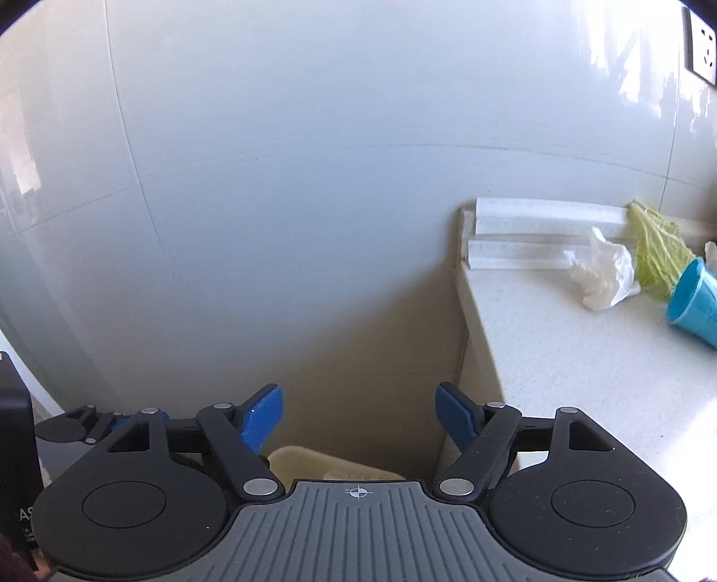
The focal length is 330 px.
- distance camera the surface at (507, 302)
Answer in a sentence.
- From where the picture was taken, the surface at (507, 302) is about 9.8 inches away.
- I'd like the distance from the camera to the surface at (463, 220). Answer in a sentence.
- The picture puts the surface at (463, 220) at a depth of 11.5 inches.
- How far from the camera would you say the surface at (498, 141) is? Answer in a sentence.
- The depth of the surface at (498, 141) is 9.9 inches.
